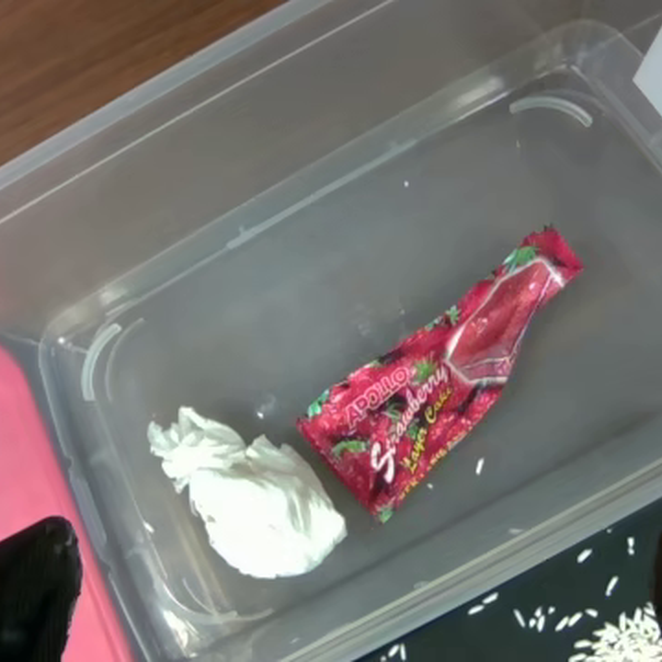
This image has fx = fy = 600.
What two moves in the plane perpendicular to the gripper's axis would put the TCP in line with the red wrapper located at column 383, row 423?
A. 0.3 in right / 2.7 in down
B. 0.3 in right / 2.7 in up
A

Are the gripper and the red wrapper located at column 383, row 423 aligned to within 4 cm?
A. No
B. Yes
A

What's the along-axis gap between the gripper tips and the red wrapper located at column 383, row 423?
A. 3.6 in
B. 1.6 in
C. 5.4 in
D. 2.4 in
C

